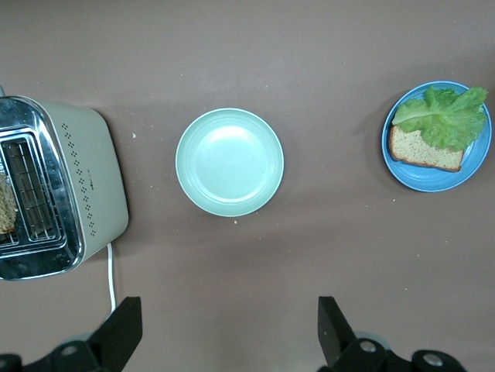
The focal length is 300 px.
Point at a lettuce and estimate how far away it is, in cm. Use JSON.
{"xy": [449, 118], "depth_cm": 51.8}
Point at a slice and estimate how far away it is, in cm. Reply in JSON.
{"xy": [407, 147], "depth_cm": 54.5}
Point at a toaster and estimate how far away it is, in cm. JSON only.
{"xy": [60, 178], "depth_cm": 39.7}
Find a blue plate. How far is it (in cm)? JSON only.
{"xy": [421, 178], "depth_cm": 56.3}
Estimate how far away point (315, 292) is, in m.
0.615
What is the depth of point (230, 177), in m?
0.568
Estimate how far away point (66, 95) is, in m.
0.550
